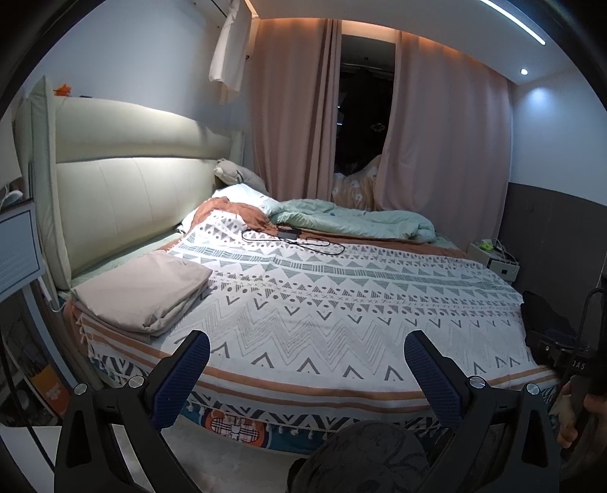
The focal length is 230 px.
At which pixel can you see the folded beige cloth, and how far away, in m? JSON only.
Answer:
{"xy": [144, 292], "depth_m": 0.453}

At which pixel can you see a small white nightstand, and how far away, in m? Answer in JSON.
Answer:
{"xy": [495, 262], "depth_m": 1.406}

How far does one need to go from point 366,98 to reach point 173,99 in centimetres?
170.2

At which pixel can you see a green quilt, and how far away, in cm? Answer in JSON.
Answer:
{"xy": [353, 222], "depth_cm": 146.1}

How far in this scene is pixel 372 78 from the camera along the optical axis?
1759 millimetres

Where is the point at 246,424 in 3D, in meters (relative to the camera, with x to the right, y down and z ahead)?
(-0.129, 0.353, 0.414)

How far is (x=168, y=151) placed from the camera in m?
0.951

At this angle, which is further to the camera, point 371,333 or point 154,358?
point 371,333

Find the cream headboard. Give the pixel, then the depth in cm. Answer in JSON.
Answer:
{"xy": [125, 197], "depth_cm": 68.0}

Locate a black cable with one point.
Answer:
[292,243]

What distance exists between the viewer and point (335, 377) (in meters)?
0.355

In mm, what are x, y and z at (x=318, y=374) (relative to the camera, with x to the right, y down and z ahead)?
(22, 184, 357)

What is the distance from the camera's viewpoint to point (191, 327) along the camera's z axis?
1.418 feet

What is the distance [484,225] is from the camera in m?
1.683

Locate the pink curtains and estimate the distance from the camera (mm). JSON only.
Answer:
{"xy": [292, 114], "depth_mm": 1618}

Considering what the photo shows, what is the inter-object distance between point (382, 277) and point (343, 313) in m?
0.338

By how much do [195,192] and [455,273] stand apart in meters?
1.434

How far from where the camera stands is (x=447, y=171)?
1589 millimetres

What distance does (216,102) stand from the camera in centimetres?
140.5

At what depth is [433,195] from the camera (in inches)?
66.06

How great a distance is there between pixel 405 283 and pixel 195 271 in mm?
697

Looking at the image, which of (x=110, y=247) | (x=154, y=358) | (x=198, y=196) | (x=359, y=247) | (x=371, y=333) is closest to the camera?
(x=154, y=358)

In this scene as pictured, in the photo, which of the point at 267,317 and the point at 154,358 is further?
the point at 267,317
